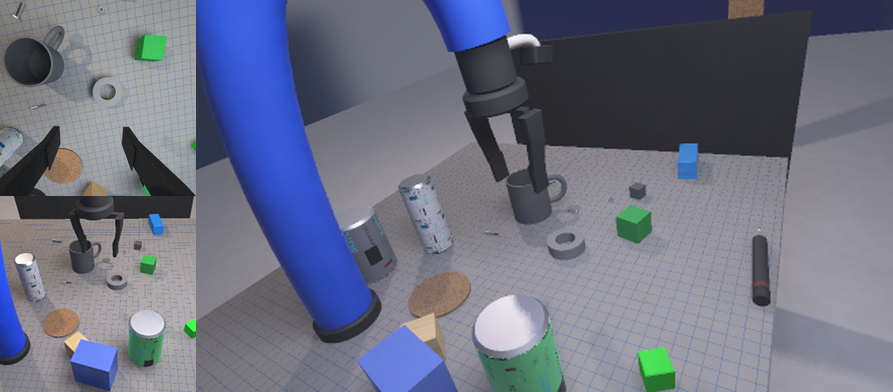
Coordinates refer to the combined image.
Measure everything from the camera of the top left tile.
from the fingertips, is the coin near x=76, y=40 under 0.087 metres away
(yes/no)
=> No
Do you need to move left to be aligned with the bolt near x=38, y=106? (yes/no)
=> Yes
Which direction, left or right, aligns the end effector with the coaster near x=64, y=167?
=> Left
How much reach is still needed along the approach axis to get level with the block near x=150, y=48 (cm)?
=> 9.8 centimetres
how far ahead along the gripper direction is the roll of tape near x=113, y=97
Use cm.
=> 11.2 centimetres
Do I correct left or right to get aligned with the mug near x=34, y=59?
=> Left
